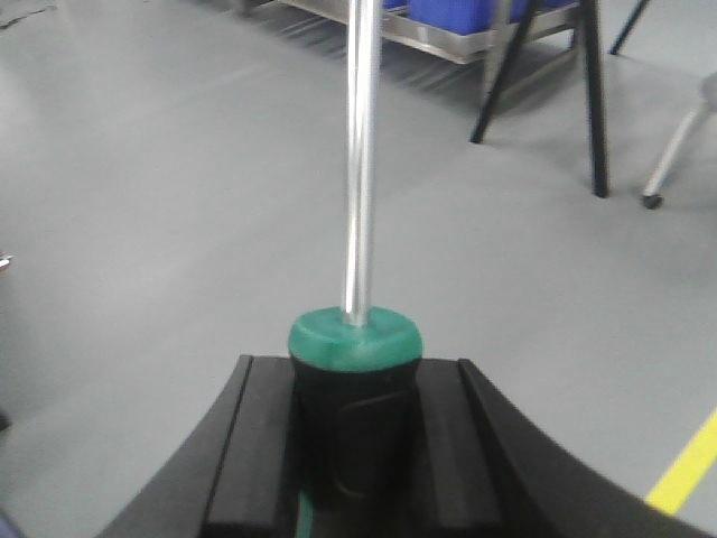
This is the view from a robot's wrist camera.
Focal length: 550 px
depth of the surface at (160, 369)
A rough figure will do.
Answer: Roughly 154 centimetres from the viewpoint.
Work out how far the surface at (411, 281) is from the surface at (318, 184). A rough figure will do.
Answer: Best guess: 63 centimetres.
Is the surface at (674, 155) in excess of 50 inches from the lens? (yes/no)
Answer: Yes.
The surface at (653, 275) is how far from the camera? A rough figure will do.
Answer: 165 centimetres or so.
